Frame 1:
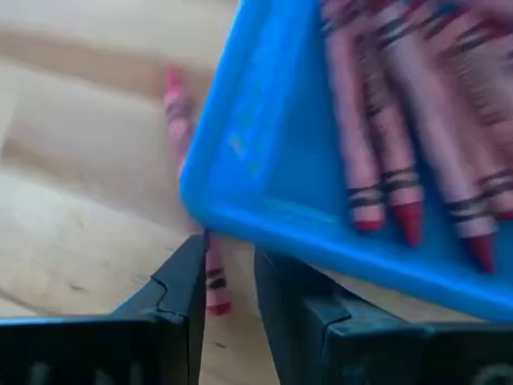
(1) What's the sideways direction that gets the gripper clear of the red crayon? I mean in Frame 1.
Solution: Left
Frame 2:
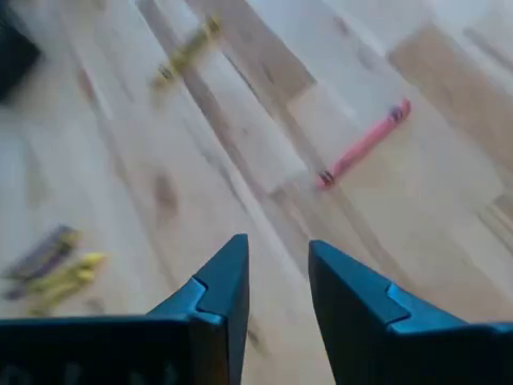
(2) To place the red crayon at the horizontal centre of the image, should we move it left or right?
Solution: Left
